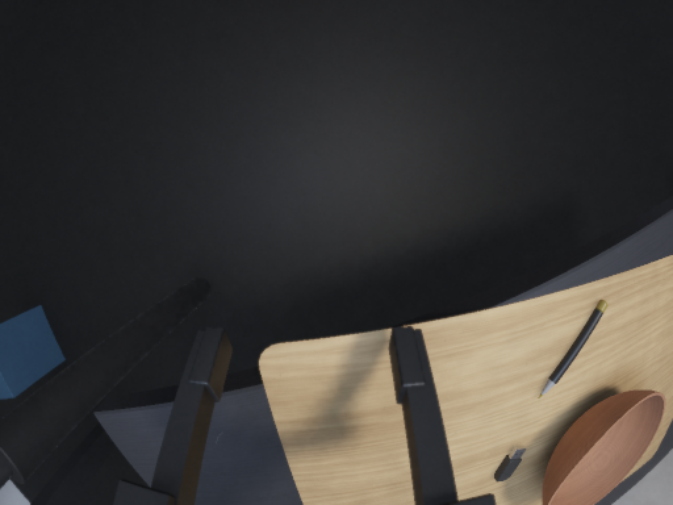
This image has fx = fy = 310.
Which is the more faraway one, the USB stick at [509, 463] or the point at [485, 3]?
point at [485, 3]
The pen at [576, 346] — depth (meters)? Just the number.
0.175
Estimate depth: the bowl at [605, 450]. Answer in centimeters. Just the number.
19.6
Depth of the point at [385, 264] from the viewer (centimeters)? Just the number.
108.6
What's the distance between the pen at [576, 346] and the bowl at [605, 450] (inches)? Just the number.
7.3
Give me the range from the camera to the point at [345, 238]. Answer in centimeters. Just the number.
106.4
